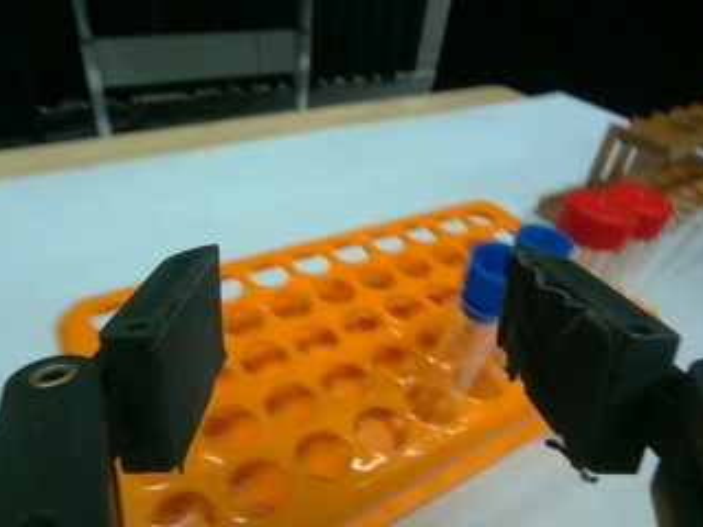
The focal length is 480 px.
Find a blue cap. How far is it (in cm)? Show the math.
Pixel: (484, 282)
Edge pixels: (477, 321), (493, 241)
Size in pixels = √((493 − 477)² + (321 − 241)²) = 82 px
Actual size ≈ 2.2 cm
Depth = focal length × actual size / size in pixels = 480 × 2.2 / 82 = 12.9 cm
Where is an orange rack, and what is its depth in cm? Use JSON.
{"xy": [317, 453], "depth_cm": 15.7}
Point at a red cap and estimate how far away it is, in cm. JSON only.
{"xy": [594, 218], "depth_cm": 13.9}
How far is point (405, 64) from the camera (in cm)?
262.9
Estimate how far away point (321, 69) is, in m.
2.393
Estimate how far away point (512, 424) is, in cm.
17.6
